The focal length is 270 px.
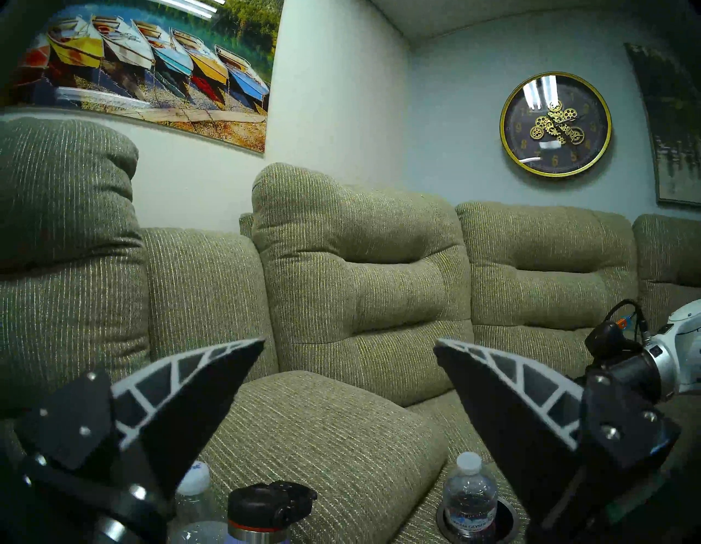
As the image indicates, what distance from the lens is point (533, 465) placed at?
5.7cm

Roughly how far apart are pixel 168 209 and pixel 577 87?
1921 millimetres

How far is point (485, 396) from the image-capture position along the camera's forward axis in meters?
0.078

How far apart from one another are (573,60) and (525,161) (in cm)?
69.0

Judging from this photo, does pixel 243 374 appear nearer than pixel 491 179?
Yes

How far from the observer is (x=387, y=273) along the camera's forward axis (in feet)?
2.527

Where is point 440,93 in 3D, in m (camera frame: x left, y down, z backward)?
(-0.590, -1.140, -1.586)

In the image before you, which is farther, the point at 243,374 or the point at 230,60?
the point at 230,60

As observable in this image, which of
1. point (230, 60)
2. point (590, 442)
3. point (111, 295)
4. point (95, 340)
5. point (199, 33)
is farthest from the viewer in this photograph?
point (230, 60)

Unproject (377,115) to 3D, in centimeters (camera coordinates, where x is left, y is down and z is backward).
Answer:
(-16.8, -90.3, -148.6)

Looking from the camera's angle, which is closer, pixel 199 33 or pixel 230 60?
pixel 199 33

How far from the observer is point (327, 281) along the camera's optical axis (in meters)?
0.653

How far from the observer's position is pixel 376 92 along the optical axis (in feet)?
4.805

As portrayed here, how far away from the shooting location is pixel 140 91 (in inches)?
24.91

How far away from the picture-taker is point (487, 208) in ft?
3.149

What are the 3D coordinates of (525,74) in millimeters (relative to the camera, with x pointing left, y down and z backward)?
(-1006, -1110, -1262)

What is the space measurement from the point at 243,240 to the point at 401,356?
52.6 cm

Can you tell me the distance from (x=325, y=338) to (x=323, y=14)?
1.488 m

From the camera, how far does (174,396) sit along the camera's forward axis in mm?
64

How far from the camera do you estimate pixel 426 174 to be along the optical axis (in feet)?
5.393

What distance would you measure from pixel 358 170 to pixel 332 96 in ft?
1.253

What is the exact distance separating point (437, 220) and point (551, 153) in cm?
89.2

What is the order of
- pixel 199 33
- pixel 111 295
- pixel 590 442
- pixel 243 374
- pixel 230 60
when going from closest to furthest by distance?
pixel 590 442 < pixel 243 374 < pixel 111 295 < pixel 199 33 < pixel 230 60
